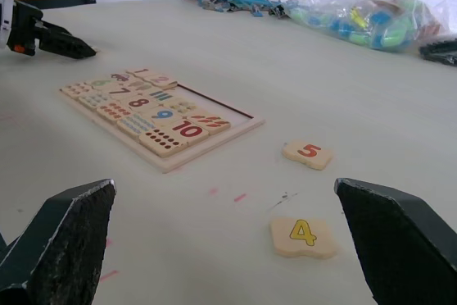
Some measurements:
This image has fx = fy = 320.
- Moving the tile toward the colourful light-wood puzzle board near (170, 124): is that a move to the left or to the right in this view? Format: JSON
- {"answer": "left"}
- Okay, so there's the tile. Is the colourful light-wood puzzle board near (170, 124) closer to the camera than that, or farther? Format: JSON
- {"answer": "farther"}
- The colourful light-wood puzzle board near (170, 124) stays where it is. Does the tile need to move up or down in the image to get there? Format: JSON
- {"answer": "up"}
